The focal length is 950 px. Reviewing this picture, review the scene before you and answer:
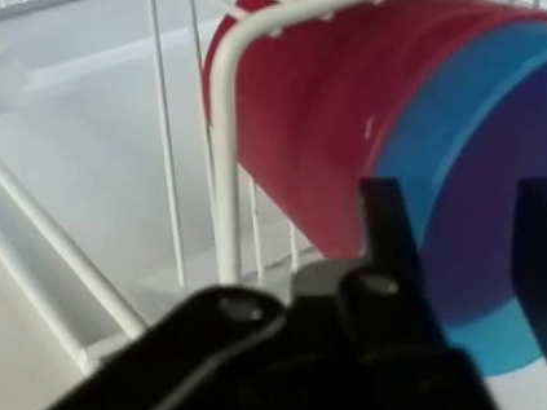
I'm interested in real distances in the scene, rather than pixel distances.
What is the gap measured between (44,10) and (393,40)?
43.9 cm

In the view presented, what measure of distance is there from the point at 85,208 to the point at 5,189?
0.124ft

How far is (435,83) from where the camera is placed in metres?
0.19

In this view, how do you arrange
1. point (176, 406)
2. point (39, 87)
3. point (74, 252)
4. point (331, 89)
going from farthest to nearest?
point (39, 87) → point (74, 252) → point (331, 89) → point (176, 406)

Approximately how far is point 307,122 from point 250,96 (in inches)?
0.98

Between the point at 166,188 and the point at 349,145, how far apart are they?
8.14 inches

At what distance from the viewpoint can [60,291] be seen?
33.2cm

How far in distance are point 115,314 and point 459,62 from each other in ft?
0.53

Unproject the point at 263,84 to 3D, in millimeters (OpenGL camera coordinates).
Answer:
(-2, 29, -227)

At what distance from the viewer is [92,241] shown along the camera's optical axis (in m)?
0.37

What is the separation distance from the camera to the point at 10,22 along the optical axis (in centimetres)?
58.6

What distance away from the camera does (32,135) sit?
0.45 meters

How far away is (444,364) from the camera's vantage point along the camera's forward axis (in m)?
0.10

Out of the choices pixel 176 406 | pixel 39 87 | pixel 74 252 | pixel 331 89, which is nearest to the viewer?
pixel 176 406

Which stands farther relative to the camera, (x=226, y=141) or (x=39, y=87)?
(x=39, y=87)

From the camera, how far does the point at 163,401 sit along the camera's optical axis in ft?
0.34

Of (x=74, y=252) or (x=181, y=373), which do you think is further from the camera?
(x=74, y=252)

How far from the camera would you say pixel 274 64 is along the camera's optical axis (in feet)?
0.74

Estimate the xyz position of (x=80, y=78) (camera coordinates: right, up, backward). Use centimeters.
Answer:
(-10.2, 6.8, -50.2)

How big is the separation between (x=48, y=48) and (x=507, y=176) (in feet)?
1.25

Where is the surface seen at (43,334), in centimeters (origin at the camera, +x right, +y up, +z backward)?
(-7.5, -4.2, -31.4)

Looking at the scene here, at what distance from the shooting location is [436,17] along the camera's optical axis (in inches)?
8.10

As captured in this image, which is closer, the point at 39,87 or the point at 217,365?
the point at 217,365
